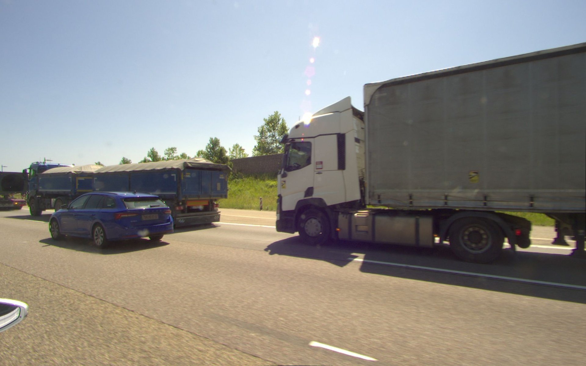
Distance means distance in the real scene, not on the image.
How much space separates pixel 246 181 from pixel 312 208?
91.1 feet

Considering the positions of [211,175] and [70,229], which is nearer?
[70,229]

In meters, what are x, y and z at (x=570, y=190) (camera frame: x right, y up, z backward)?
(4.92, -0.03, -5.32)

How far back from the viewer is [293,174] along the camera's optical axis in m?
8.48

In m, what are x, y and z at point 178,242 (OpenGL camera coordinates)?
(-3.34, -1.52, -8.70)

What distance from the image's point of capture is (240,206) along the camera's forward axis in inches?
1022

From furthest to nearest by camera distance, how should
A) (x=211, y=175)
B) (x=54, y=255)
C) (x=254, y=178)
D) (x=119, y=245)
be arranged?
(x=254, y=178), (x=211, y=175), (x=119, y=245), (x=54, y=255)

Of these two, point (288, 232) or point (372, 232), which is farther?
point (288, 232)

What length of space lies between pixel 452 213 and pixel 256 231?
676 cm

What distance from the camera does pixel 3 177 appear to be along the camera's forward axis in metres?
23.8

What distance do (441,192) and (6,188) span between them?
36279 millimetres

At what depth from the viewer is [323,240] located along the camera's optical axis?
8042 millimetres

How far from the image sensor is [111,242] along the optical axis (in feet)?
25.0

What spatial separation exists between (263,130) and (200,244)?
38.1 metres

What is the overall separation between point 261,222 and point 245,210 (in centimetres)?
996

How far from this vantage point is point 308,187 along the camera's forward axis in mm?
8222

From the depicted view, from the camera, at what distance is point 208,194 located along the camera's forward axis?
497 inches

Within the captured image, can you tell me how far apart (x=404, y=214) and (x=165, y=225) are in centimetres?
618

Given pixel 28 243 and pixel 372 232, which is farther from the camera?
pixel 28 243

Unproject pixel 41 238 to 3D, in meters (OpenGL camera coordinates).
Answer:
(-7.89, -1.51, -9.39)

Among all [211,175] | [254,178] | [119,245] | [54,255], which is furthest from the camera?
[254,178]

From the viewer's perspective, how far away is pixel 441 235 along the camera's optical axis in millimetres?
8073

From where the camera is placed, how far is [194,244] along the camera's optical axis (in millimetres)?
8395
